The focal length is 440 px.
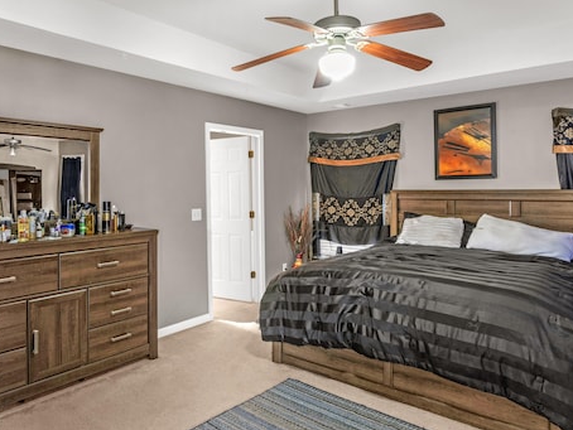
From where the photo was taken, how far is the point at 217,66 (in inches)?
155

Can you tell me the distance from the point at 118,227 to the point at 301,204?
2.76 meters

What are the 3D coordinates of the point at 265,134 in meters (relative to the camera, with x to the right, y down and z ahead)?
(-0.25, -0.98, 5.30)

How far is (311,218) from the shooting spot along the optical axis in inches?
233

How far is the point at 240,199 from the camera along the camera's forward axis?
536 cm

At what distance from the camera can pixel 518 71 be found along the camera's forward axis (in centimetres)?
373

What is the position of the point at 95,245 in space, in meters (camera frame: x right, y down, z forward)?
(-1.35, 0.21, 3.24)

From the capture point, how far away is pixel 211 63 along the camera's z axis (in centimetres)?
389

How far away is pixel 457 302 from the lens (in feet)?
8.48

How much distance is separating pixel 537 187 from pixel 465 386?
258 cm

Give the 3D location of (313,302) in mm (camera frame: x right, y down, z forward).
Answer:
(197, 614, 3189)

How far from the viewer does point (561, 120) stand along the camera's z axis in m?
4.03

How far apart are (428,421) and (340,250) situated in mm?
3169

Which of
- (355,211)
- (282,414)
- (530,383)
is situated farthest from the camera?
(355,211)

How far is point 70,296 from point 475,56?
386cm

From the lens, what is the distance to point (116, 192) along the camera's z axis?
12.6ft

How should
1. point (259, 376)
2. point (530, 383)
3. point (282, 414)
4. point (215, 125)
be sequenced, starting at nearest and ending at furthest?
point (530, 383) → point (282, 414) → point (259, 376) → point (215, 125)

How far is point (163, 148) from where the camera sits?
4197 millimetres

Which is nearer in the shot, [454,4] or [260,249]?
[454,4]

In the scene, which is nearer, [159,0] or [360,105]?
[159,0]

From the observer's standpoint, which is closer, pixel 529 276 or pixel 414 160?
pixel 529 276

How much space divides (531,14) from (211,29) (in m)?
2.54

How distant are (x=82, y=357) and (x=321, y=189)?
349 cm
